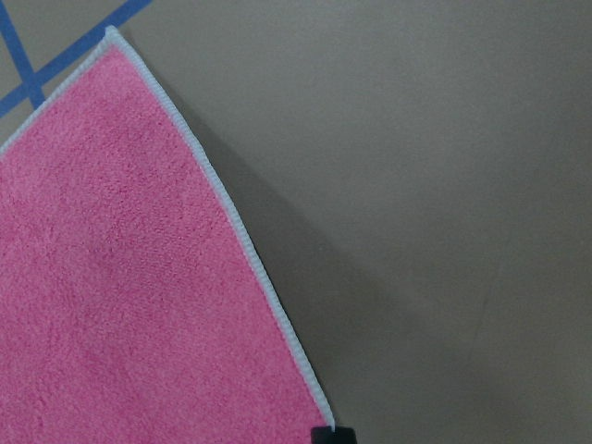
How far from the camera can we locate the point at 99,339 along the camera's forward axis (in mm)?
230

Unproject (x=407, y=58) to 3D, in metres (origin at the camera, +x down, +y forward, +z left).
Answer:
(-0.076, 0.200, -0.052)

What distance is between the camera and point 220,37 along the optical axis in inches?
8.89

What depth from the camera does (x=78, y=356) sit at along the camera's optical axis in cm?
23.3

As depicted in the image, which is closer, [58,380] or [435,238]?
[435,238]

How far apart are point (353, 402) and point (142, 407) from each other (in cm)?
10.9

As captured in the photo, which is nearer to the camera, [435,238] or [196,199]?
[435,238]

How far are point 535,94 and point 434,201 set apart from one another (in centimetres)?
6.2

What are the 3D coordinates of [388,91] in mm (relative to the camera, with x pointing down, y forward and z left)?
(-61, 202, -44)

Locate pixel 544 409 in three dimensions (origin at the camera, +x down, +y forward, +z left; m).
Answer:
(0.080, 0.180, -0.105)

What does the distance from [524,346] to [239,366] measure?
0.422 ft

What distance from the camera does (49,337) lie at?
23.9 centimetres

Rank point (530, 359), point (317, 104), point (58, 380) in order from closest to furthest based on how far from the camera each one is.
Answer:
point (530, 359) → point (317, 104) → point (58, 380)

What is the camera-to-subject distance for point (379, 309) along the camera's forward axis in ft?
0.653

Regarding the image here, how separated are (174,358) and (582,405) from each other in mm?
185

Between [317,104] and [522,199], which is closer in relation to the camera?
[522,199]

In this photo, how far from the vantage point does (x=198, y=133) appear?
227mm

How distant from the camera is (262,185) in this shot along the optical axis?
0.216 meters

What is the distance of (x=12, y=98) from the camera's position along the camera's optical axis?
26.0 centimetres

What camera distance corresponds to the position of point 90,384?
0.755 ft

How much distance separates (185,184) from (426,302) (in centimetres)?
13.2

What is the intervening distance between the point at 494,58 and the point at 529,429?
162 mm

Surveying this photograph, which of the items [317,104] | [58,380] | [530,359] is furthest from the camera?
[58,380]
